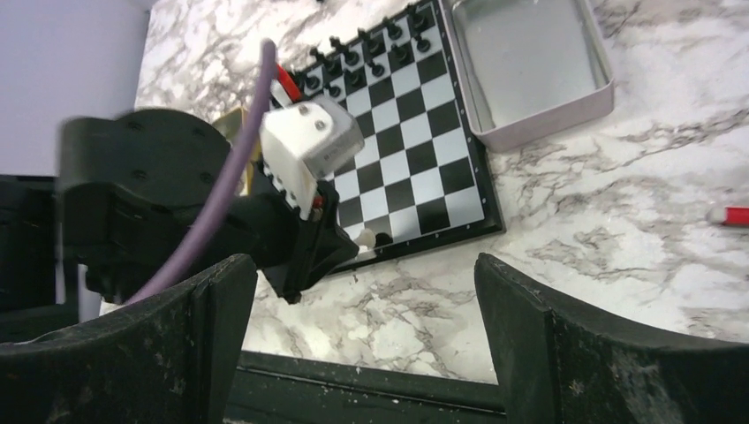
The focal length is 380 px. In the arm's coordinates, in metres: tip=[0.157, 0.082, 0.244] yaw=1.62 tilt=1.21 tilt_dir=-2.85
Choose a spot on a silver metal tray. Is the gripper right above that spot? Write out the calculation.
Silver metal tray: pixel (532, 61)
Where the gripper would land: (511, 293)
Offset right in the image ≈ 0.042 m
Offset up in the image ≈ 0.216 m
Image right, in the arm's axes = (cos(yaw), sin(yaw)) = (cos(1.62), sin(1.62)) = (-0.049, 0.999)
Image up, in the arm's axes = (-sin(yaw), cos(yaw)) = (-0.999, -0.049)
Move = offset right · image right + offset up · image up = 0.042 · (-0.049, 0.999) + 0.216 · (-0.999, -0.049) = (-0.218, 0.031) m
New position = tip + move = (0.157, 0.082) + (-0.218, 0.031) = (-0.061, 0.113) m
Distance to move = √((-0.218)² + 0.031²) = 0.220 m
Lined up (within 0.02 m)? 0.220 ≥ 0.02, so no
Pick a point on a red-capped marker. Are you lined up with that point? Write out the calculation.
Red-capped marker: pixel (726, 215)
Where the gripper would land: (511, 293)
Offset right in the image ≈ 0.152 m
Offset up in the image ≈ 0.046 m
Image right, in the arm's axes = (cos(yaw), sin(yaw)) = (cos(1.62), sin(1.62)) = (-0.049, 0.999)
Image up, in the arm's axes = (-sin(yaw), cos(yaw)) = (-0.999, -0.049)
Move = offset right · image right + offset up · image up = 0.152 · (-0.049, 0.999) + 0.046 · (-0.999, -0.049) = (-0.053, 0.150) m
New position = tip + move = (0.157, 0.082) + (-0.053, 0.150) = (0.104, 0.232) m
Distance to move = √((-0.053)² + 0.150²) = 0.159 m
Lined up (within 0.02 m)? 0.159 ≥ 0.02, so no
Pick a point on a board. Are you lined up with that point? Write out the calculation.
Board: pixel (414, 187)
Where the gripper would land: (511, 293)
Offset right in the image ≈ -0.082 m
Offset up in the image ≈ 0.107 m
Image right, in the arm's axes = (cos(yaw), sin(yaw)) = (cos(1.62), sin(1.62)) = (-0.049, 0.999)
Image up, in the arm's axes = (-sin(yaw), cos(yaw)) = (-0.999, -0.049)
Move = offset right · image right + offset up · image up = -0.082 · (-0.049, 0.999) + 0.107 · (-0.999, -0.049) = (-0.103, -0.087) m
New position = tip + move = (0.157, 0.082) + (-0.103, -0.087) = (0.054, -0.005) m
Distance to move = √((-0.103)² + (-0.087)²) = 0.135 m
Lined up (within 0.02 m)? 0.135 ≥ 0.02, so no
